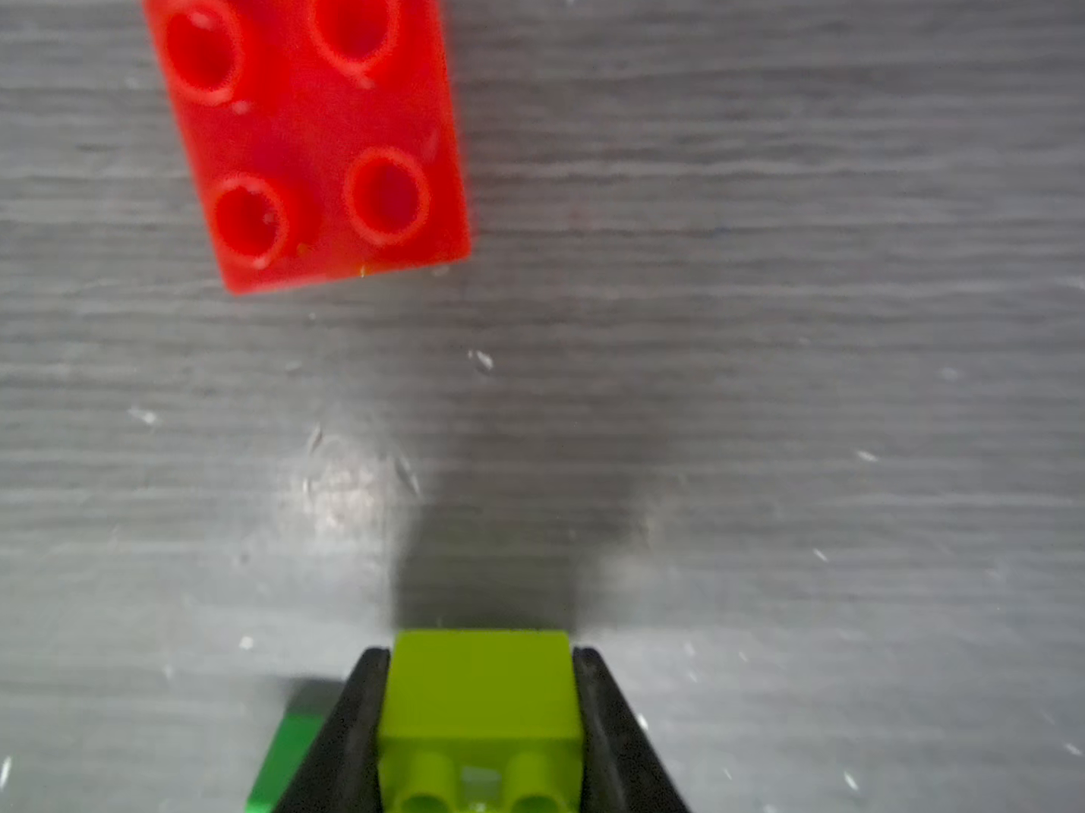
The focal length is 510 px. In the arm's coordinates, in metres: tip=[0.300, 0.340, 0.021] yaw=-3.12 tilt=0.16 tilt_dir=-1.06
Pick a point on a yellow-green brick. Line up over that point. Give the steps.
Yellow-green brick: at (480, 697)
Going straight down, the gripper lands at: (499, 674)
Offset right in the image: about -0.002 m
Offset up in the image: about 0.009 m, ignoring height (the point only appears below the landing spot because of the viewpoint)
Image right, in the arm's axes = (cos(yaw), sin(yaw)) = (cos(-3.12), sin(-3.12)) = (-1.000, -0.022)
Image up, in the arm's axes = (-sin(yaw), cos(yaw)) = (0.022, -1.000)
Move = offset right * image right + offset up * image up = -0.002 * (-1.000, -0.022) + 0.009 * (0.022, -1.000) = (0.002, -0.009) m
Target = tip + move = (0.300, 0.340) + (0.002, -0.009) = (0.302, 0.331) m
Length of the move = sqrt(0.002^2 + (-0.009)^2) = 0.009 m
Lined up before moving (within 0.02 m)? 0.009 < 0.02, so yes
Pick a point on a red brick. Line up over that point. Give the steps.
Red brick: at (308, 108)
Going straight down, the gripper lands at: (499, 674)
Offset right in the image: about -0.021 m
Offset up in the image: about 0.086 m
Image right, in the arm's axes = (cos(yaw), sin(yaw)) = (cos(-3.12), sin(-3.12)) = (-1.000, -0.022)
Image up, in the arm's axes = (-sin(yaw), cos(yaw)) = (0.022, -1.000)
Move = offset right * image right + offset up * image up = -0.021 * (-1.000, -0.022) + 0.086 * (0.022, -1.000) = (0.023, -0.086) m
Target = tip + move = (0.300, 0.340) + (0.023, -0.086) = (0.323, 0.254) m
Length of the move = sqrt(0.023^2 + (-0.086)^2) = 0.089 m
Lined up before moving (within 0.02 m)? 0.089 >= 0.02, so no
